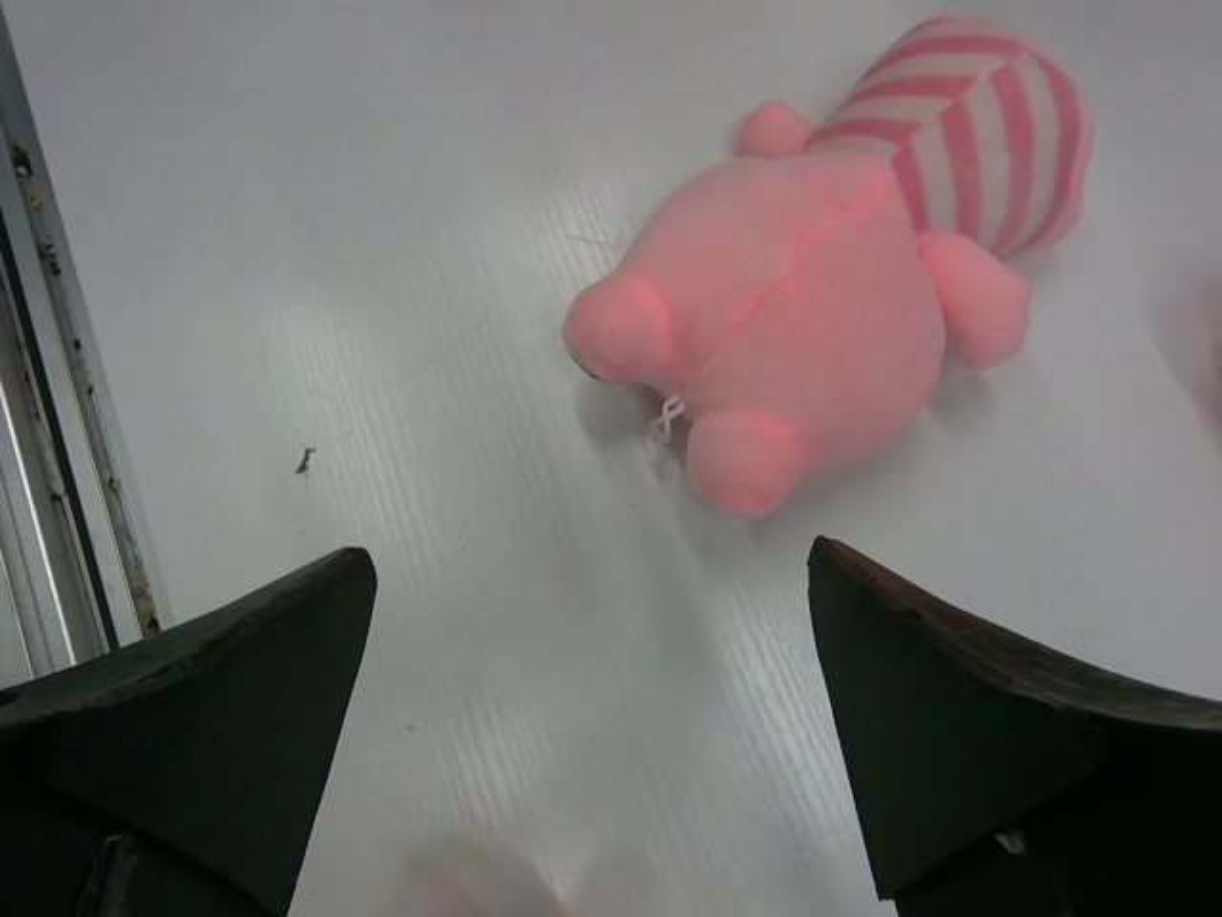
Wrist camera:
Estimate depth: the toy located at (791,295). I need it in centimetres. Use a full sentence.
Along the camera's viewing axis, the toy located at (791,295) is 23.2 centimetres out.
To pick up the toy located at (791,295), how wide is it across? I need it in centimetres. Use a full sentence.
To fit around the toy located at (791,295), the fingers should spread 16.8 centimetres.
